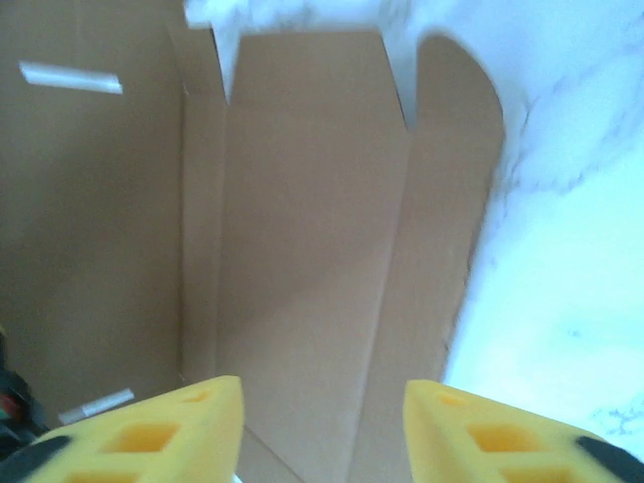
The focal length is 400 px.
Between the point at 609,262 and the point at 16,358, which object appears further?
the point at 16,358

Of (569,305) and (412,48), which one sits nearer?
(569,305)

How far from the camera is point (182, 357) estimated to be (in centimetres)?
39.9

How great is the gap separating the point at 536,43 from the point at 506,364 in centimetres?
15.1

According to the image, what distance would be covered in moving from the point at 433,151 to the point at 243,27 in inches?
8.13

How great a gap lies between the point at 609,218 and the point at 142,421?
183mm

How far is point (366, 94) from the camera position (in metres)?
0.22

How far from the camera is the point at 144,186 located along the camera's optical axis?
1.059ft

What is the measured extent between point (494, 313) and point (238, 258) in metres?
0.20

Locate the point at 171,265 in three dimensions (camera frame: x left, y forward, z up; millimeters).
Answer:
(138, 363, -19)

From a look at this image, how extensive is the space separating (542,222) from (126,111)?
0.947ft

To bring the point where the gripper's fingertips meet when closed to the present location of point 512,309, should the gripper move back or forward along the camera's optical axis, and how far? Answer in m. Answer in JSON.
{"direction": "forward", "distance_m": 0.098}

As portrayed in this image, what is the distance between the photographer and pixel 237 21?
1.028ft

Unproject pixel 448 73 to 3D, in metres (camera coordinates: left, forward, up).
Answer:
(-0.061, 0.188, 0.082)

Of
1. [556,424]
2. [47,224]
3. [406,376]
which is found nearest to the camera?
[556,424]

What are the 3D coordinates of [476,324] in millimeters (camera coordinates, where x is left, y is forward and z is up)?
(-80, 204, -41)

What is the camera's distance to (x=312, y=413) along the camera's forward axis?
0.948 ft

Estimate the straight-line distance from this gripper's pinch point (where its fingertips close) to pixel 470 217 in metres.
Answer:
0.14

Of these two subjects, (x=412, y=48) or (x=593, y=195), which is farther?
(x=412, y=48)

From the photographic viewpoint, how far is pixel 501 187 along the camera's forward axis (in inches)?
7.49

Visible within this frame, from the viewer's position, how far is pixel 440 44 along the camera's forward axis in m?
0.20

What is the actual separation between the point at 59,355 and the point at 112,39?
0.24m

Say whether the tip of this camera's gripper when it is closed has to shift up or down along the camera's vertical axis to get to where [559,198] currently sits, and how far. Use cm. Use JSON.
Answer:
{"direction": "up", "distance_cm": 5.7}

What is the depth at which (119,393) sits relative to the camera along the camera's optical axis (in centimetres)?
35.8

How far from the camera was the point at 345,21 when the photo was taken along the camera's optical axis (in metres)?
0.24

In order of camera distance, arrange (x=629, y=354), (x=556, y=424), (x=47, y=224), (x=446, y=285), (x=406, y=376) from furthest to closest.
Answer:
(x=47, y=224) > (x=406, y=376) > (x=446, y=285) > (x=629, y=354) > (x=556, y=424)

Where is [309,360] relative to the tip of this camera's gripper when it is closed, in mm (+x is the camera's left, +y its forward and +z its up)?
(9, 191, -47)
